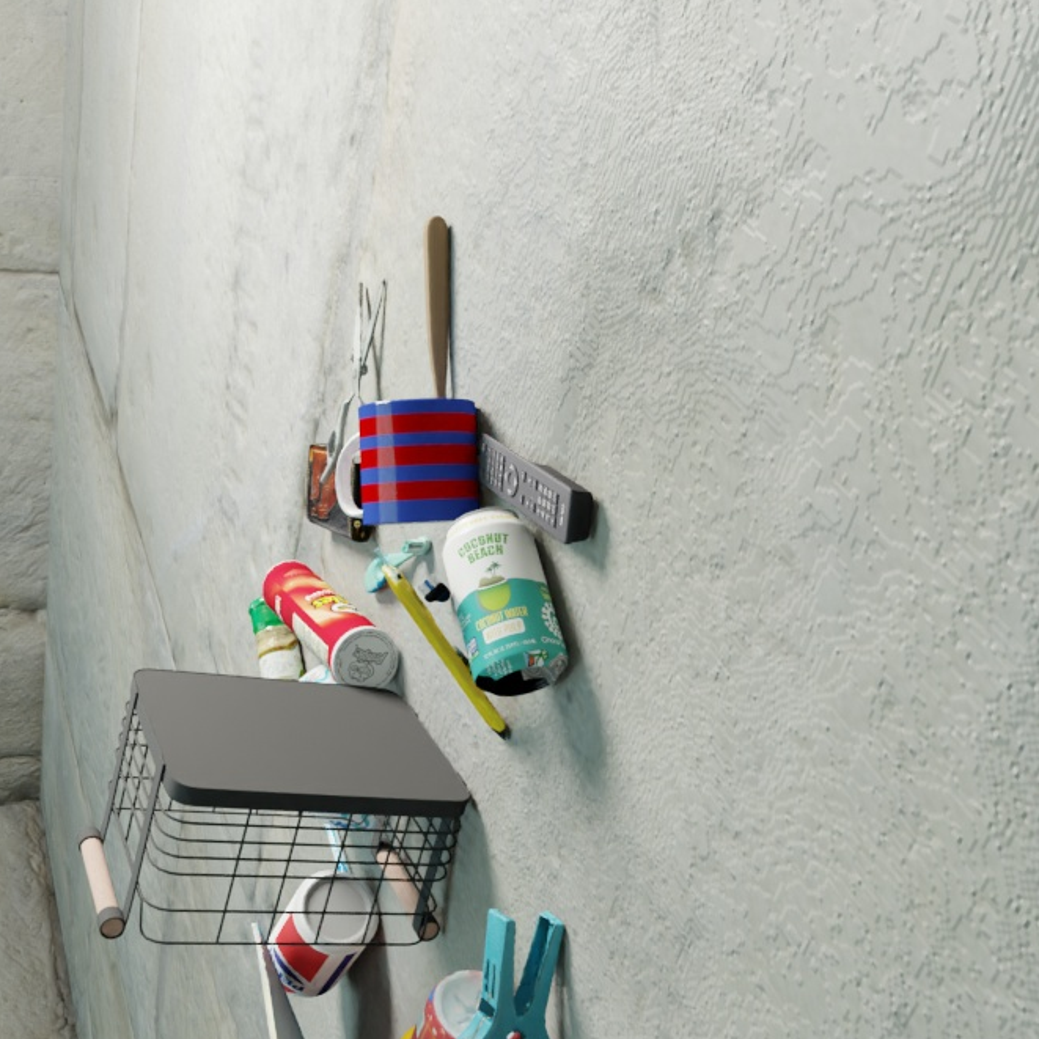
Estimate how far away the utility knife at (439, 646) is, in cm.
86.2
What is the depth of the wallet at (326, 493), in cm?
116.6
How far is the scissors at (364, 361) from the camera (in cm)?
110.7
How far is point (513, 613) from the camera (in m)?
0.802
